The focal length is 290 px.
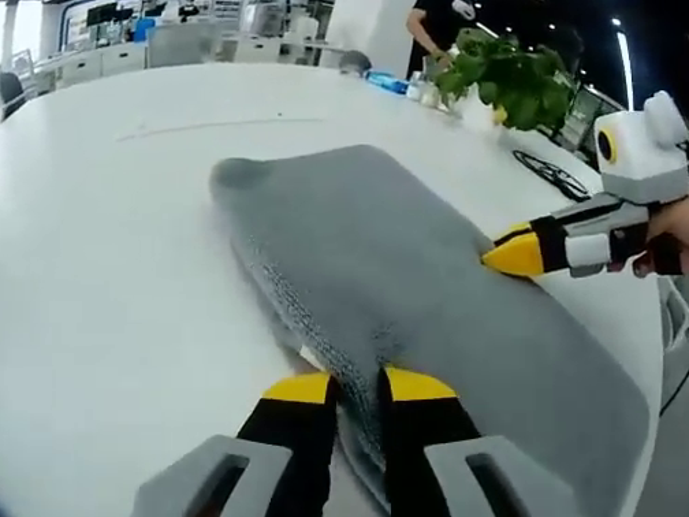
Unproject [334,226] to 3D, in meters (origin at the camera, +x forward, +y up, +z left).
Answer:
(0.184, 0.020, 0.007)

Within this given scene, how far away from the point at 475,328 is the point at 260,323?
4.47 inches

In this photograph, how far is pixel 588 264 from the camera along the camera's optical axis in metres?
0.139

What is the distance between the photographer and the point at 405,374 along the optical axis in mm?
102

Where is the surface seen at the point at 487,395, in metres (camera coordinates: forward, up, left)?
(0.114, -0.066, -0.066)

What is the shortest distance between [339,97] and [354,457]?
0.604 metres

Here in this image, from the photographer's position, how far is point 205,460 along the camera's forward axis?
0.051 metres

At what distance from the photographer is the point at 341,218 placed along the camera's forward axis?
0.630 feet

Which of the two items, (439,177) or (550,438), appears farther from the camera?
(439,177)

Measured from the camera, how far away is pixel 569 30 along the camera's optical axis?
1058 millimetres

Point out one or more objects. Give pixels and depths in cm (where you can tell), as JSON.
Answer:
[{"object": "grey towel", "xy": [394, 256], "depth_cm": 17.3}, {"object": "white table", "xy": [93, 263]}, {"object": "potted plant", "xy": [506, 74], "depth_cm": 47.4}, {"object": "person", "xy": [438, 19], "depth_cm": 109.1}]

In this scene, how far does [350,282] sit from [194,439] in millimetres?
109

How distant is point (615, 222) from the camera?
0.121 metres

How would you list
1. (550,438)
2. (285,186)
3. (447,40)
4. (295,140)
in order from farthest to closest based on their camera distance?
1. (447,40)
2. (295,140)
3. (285,186)
4. (550,438)

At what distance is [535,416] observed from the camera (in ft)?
0.343

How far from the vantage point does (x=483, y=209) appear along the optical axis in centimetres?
29.7

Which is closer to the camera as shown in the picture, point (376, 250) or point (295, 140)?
point (376, 250)

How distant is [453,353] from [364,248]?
0.079 metres
